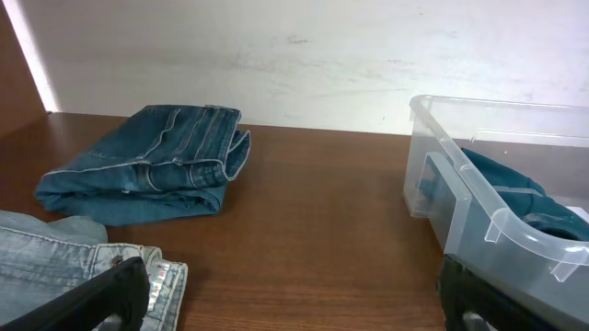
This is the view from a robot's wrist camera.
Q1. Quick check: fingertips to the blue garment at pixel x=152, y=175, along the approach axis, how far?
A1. 0.235 m

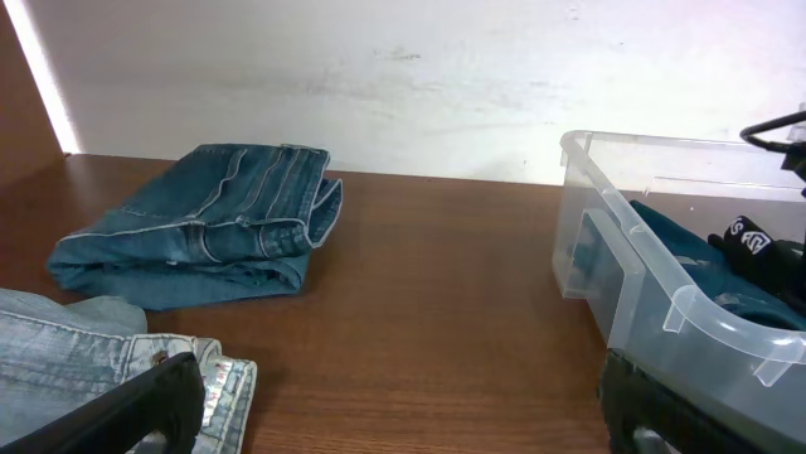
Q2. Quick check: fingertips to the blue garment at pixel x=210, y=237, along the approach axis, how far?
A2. 0.236 m

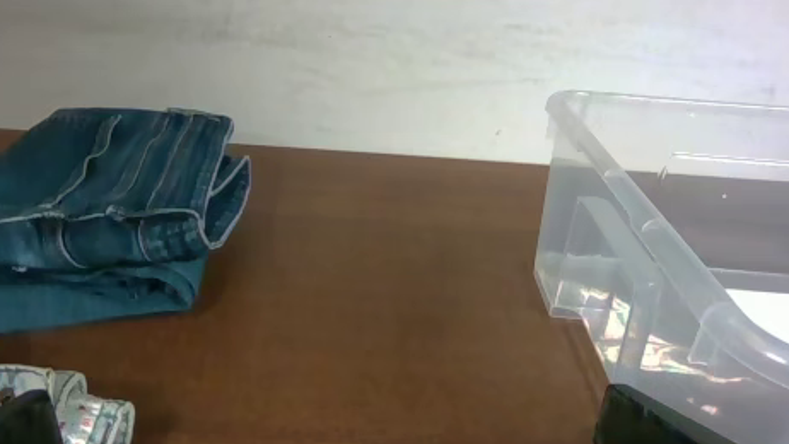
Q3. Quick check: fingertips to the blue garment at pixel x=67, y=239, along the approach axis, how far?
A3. 0.235 m

